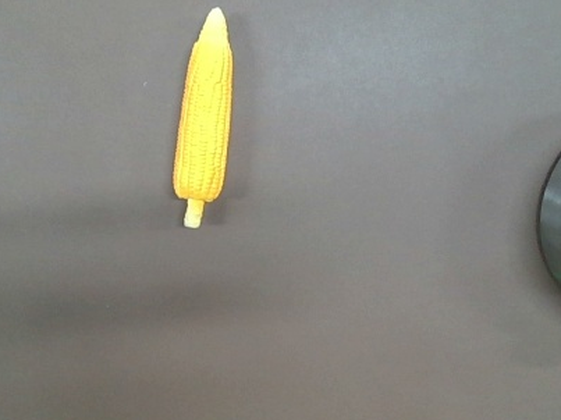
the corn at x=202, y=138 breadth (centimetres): 4
